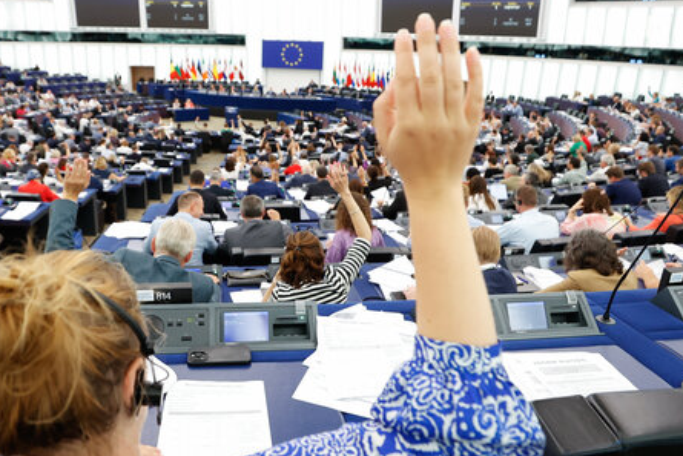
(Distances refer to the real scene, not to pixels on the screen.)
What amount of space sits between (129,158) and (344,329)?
954 cm

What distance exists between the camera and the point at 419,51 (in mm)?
653

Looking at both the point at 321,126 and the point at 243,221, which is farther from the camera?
the point at 321,126

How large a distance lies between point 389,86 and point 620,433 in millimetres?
658

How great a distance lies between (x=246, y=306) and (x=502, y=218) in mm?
3827

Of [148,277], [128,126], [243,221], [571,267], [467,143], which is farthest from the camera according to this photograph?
[128,126]

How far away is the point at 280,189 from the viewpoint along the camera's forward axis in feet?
23.1

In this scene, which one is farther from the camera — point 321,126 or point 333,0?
point 333,0

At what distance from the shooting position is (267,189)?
22.8 ft

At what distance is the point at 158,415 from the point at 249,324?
48cm

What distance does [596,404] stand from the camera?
968 millimetres

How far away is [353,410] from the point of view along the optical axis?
57.8 inches

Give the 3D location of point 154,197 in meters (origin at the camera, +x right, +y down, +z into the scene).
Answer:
(-3.59, -0.59, 9.70)

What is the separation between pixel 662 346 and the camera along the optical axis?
1.92 metres

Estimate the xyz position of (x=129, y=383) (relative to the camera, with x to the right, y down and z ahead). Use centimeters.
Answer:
(-29, 21, 69)

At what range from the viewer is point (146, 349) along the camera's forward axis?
717 millimetres

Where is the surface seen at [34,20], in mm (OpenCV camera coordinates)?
(-14497, -9810, 23012)

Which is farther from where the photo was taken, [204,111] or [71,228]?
[204,111]

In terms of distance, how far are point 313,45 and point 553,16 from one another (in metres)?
9.50

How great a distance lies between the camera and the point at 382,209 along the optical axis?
244 inches

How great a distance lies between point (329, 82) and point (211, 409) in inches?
952

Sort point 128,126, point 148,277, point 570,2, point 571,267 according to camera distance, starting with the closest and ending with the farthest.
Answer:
point 148,277, point 571,267, point 128,126, point 570,2

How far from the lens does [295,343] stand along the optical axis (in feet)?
5.90
